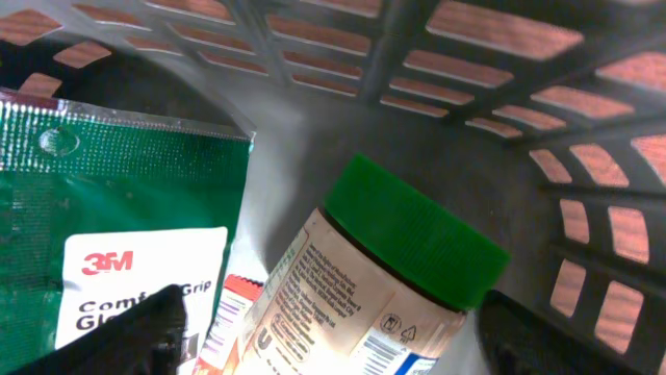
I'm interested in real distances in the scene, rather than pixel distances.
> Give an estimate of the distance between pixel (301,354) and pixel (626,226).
Best guess: 11.7 cm.
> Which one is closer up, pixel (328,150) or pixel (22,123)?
Pixel (22,123), I think.
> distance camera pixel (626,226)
Looks like 11.4 cm.
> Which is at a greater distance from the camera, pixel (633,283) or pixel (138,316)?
I'd go with pixel (633,283).
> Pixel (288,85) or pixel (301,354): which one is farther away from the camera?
Farther: pixel (288,85)
